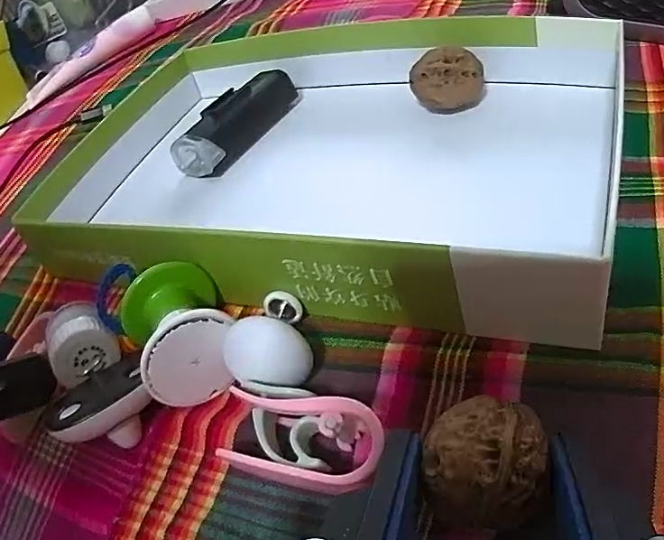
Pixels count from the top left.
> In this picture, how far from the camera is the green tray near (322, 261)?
14.9 cm
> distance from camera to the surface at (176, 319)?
14.7 cm
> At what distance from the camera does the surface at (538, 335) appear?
13.7 cm
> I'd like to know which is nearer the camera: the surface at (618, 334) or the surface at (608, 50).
the surface at (618, 334)
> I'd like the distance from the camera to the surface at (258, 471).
12.7 cm
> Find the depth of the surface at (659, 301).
13.7 cm
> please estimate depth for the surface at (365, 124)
24.3 cm
